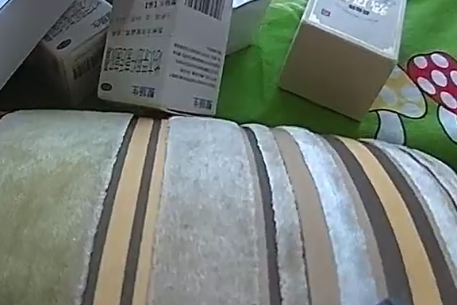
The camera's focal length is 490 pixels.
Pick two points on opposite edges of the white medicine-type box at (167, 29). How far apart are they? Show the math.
Actual span ~ 5.4 cm
Edge pixels: (111, 20), (226, 40)
Span in the image = sqrt((226 - 111)**2 + (40 - 20)**2) = 117 px
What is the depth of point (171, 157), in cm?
15.6
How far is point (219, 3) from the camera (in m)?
0.22
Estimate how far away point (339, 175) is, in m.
0.16
